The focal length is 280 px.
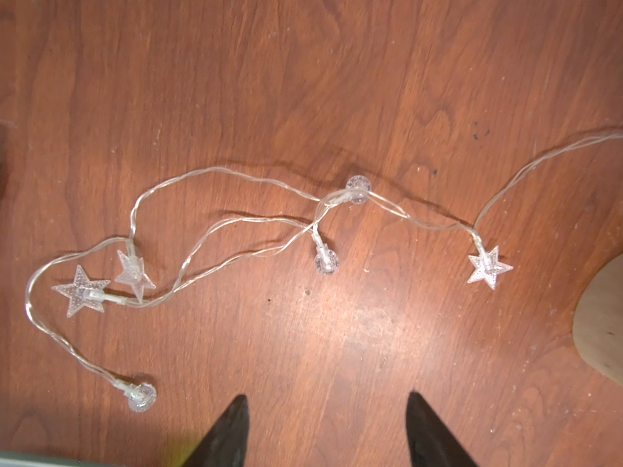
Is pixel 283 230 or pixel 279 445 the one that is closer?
pixel 283 230

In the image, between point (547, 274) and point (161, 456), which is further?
point (161, 456)

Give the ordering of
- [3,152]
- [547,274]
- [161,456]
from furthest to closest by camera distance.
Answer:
[161,456]
[547,274]
[3,152]

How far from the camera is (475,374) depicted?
8.59 inches

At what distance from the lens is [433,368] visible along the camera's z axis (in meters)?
0.215

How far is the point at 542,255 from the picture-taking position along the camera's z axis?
0.647 feet

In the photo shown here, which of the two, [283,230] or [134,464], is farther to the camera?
[134,464]

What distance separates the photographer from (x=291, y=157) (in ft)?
0.580

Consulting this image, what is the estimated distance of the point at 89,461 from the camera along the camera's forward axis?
220mm

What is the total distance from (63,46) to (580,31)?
0.977 ft

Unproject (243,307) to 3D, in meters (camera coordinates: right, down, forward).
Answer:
(-0.046, 0.048, 0.197)

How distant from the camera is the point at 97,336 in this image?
0.649 feet

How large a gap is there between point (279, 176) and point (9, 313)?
0.192 m

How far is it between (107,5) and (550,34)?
0.829 ft

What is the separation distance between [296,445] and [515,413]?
7.53 inches

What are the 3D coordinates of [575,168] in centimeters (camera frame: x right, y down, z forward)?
(18.5, -4.3, 18.4)

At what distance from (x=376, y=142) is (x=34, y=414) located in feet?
0.971

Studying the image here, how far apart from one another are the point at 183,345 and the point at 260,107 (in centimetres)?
15.8

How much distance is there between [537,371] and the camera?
0.220 metres

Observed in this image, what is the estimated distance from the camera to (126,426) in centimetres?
21.4

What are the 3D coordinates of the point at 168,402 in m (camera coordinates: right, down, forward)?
(-0.105, 0.117, 0.211)

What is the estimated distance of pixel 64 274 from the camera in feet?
0.616

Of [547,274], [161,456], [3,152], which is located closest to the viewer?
[3,152]
